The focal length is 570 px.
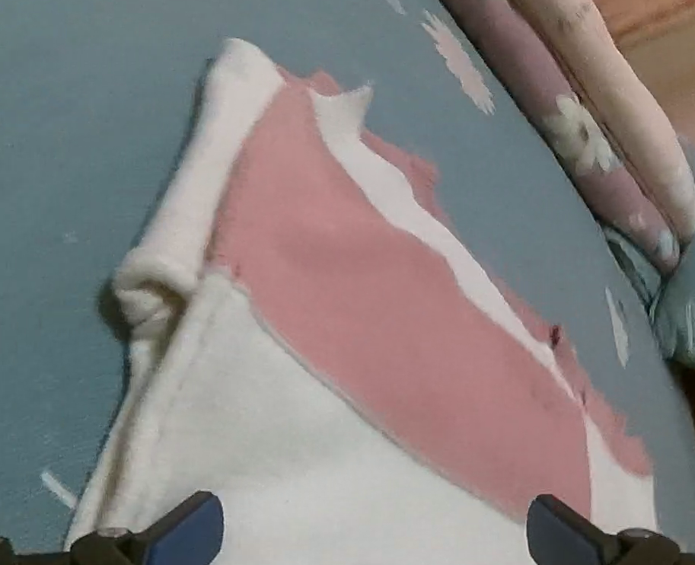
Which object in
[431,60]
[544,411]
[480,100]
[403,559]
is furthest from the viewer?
[480,100]

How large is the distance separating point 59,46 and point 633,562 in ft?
0.763

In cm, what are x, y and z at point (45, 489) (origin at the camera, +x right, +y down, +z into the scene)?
(-7.5, 4.7, 11.6)

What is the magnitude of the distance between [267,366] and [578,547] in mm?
101

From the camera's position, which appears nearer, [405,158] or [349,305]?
[349,305]

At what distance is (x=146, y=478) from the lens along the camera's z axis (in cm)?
12.6

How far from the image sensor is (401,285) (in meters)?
0.257

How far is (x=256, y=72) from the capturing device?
23.7 cm

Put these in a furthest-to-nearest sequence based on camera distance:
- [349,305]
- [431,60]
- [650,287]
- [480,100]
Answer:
[650,287]
[480,100]
[431,60]
[349,305]

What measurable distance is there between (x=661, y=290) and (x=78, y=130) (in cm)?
109.0

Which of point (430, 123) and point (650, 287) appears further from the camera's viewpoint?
point (650, 287)

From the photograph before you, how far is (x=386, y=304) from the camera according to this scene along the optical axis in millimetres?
238

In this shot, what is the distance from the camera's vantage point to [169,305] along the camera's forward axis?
6.02 inches

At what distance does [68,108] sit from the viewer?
0.570ft

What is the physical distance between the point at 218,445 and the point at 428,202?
0.240 metres

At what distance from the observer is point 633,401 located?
0.623 metres

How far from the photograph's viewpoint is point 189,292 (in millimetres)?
152

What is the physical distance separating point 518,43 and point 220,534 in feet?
2.681

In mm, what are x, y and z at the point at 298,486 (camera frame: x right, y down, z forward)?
(-16, 63, 166)

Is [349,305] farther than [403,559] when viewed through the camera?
Yes

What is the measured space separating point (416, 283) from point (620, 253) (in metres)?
0.840

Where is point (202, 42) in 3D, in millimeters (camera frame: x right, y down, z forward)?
(-70, -118, 251)

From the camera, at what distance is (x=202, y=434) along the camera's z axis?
142 millimetres
